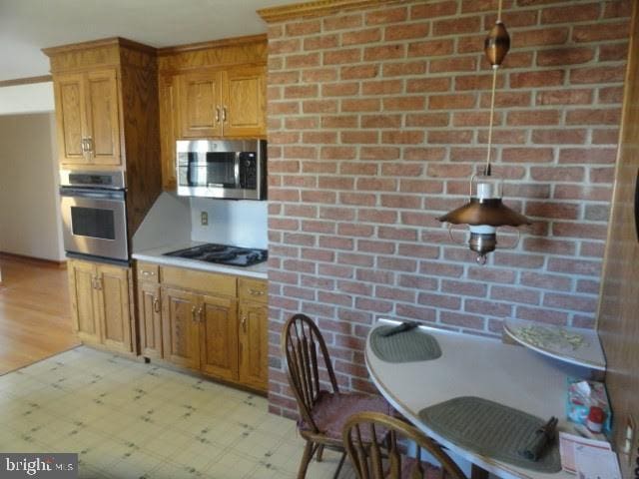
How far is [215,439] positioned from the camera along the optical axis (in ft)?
7.70

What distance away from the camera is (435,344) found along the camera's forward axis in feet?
5.78

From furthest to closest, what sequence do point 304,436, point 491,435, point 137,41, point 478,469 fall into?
point 137,41 → point 304,436 → point 478,469 → point 491,435

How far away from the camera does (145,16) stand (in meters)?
2.34

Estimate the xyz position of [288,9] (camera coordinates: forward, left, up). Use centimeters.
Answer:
(212, 15, 112)

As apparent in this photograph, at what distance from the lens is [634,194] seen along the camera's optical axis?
112 centimetres

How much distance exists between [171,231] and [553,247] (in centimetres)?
258

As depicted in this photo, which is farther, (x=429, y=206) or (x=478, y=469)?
(x=429, y=206)

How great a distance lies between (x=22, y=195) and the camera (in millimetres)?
5992

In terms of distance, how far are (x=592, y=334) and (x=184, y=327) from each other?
2.31 m

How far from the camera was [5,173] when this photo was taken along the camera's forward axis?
6145 millimetres

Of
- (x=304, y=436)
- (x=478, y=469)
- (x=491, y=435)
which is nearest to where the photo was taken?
(x=491, y=435)

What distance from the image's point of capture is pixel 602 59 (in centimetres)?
161

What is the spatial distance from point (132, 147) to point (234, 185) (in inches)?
31.8

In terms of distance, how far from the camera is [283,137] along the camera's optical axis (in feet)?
7.42

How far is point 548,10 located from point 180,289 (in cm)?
247

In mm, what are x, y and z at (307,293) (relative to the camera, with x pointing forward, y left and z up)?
(2307, 66, -289)

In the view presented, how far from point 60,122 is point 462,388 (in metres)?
3.17

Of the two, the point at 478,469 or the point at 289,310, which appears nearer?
the point at 478,469

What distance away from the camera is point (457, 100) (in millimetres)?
1853

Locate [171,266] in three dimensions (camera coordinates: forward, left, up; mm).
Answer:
(2863, 977, -181)

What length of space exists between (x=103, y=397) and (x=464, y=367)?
2.27 meters

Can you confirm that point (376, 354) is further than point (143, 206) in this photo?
No
